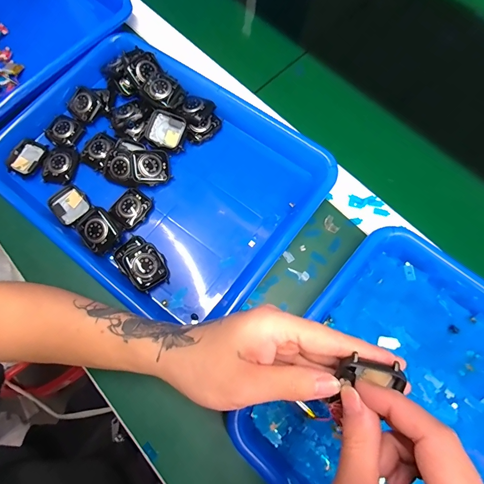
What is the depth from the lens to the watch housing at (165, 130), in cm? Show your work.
Edge pixels: (147, 122), (183, 136)
Real size parallel to the image plane ≈ 4.4 cm
Size in pixels = √((183 - 147)² + (136 - 122)²) = 39 px
Focal length ≈ 320 px
Depth = focal length × real size / size in pixels = 320 × 4.4 / 39 = 36.1 cm
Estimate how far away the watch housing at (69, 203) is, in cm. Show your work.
Edge pixels: (55, 216), (84, 193)
Real size parallel to the image plane ≈ 4.1 cm
Size in pixels = √((84 - 55)² + (216 - 193)²) = 37 px
Depth = focal length × real size / size in pixels = 320 × 4.1 / 37 = 35.5 cm
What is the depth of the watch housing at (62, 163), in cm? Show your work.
Edge pixels: (42, 165), (78, 165)
Real size parallel to the image plane ≈ 4.2 cm
Size in pixels = 78 - 42 = 36 px
Depth = focal length × real size / size in pixels = 320 × 4.2 / 36 = 37.3 cm
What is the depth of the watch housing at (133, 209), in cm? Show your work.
Edge pixels: (118, 223), (146, 195)
Real size parallel to the image plane ≈ 4.3 cm
Size in pixels = √((146 - 118)² + (223 - 195)²) = 40 px
Depth = focal length × real size / size in pixels = 320 × 4.3 / 40 = 34.4 cm
